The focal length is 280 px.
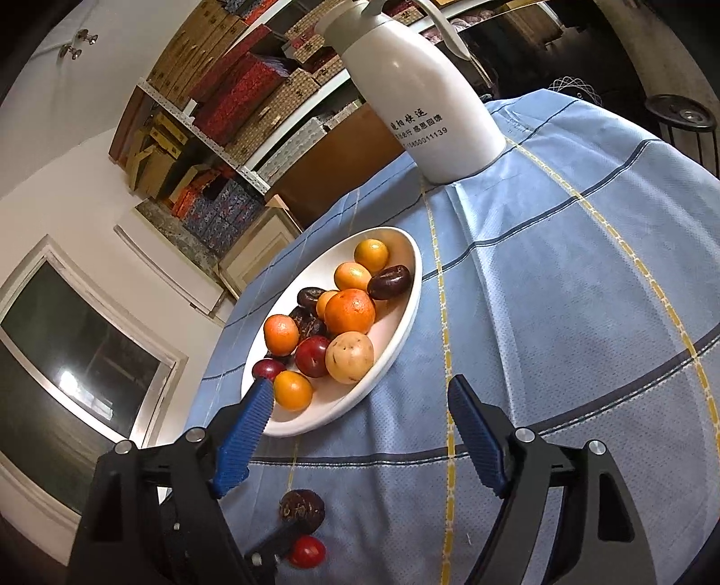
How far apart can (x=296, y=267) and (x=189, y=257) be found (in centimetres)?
128.5

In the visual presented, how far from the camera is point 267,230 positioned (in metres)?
1.29

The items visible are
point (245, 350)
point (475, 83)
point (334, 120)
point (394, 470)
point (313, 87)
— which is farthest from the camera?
point (334, 120)

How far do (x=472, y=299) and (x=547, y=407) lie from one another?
0.11 m

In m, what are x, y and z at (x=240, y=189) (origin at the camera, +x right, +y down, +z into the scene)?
(-0.649, -0.626, 1.290)

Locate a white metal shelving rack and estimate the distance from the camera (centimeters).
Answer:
(212, 144), 103.3 centimeters

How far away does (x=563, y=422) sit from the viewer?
107 mm

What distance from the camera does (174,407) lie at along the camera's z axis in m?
1.08

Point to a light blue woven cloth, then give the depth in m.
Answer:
[563, 293], 0.149 m

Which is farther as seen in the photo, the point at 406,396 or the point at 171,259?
the point at 171,259

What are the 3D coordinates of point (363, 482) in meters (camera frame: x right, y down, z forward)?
(0.001, 0.125, 0.168)

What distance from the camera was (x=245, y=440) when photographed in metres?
0.08

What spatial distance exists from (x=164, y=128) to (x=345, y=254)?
1.56 metres

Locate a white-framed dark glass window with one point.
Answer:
[77, 360]

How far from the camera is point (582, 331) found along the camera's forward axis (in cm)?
12.6

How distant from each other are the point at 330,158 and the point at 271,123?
323 millimetres

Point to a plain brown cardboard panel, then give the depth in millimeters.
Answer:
(333, 167), 1109 millimeters

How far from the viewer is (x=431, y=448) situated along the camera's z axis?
0.507 ft

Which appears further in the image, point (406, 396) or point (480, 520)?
point (406, 396)

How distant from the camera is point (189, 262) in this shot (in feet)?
4.71

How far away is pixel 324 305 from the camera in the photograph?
28.2cm
